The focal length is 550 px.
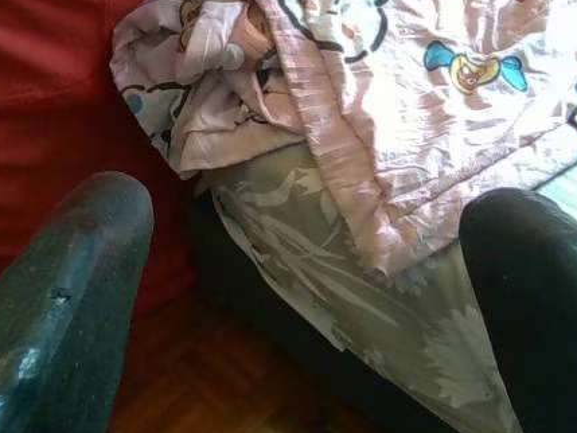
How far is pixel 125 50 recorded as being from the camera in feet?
2.272

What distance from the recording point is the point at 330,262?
0.610 metres

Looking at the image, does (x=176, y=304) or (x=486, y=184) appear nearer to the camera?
(x=486, y=184)

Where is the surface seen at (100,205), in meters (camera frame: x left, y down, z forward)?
(0.030, -0.002, 0.084)

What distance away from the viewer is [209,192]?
0.793m

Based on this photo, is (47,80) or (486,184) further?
(47,80)

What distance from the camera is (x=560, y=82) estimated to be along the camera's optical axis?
638 millimetres

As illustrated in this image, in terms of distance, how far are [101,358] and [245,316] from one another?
82.9 centimetres

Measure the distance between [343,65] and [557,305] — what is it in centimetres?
57.3

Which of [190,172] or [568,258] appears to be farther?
[190,172]

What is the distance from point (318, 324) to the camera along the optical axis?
701 millimetres

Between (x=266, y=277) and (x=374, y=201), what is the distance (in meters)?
0.234

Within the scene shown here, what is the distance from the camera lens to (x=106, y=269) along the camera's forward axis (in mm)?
74

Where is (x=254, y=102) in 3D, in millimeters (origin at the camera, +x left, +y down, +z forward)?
(40, -133, 625)

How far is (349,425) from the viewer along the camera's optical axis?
2.661 ft

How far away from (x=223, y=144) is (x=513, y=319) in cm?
56.6

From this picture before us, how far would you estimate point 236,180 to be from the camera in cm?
67.1

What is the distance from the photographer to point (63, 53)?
64.3cm

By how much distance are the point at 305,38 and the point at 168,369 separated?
21.98 inches

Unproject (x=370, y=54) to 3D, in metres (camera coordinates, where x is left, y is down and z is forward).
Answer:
(-0.098, -0.195, 0.642)

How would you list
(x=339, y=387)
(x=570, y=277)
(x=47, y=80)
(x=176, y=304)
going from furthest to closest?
(x=176, y=304), (x=339, y=387), (x=47, y=80), (x=570, y=277)

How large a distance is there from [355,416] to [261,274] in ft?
0.892

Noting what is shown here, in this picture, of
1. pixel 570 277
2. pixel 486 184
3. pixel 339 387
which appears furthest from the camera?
pixel 339 387
